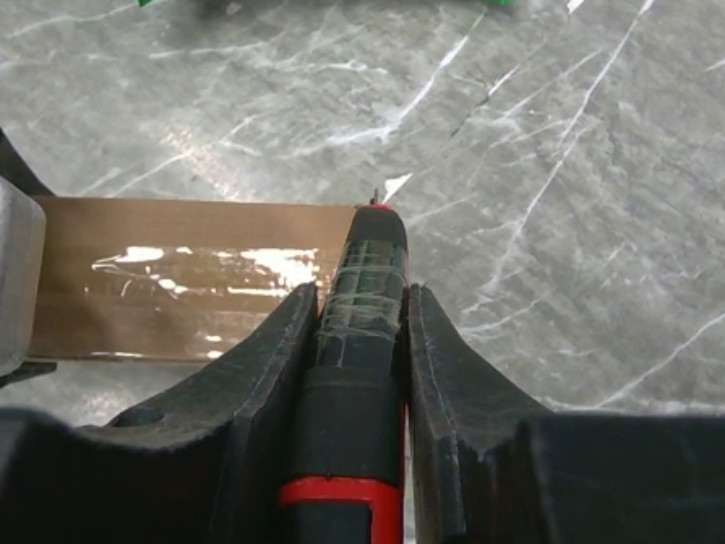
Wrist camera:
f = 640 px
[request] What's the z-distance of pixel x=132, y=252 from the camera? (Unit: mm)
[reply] Looks like 240 mm.
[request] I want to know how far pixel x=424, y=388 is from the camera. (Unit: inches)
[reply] 3.6 in or so.
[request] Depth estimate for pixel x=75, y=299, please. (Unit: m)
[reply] I'd say 0.238 m.
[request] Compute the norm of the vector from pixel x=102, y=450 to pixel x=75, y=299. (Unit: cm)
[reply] My estimate is 21.4 cm.
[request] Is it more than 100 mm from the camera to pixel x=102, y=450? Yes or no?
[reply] No
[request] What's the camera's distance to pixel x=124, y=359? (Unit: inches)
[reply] Looks like 9.3 in.
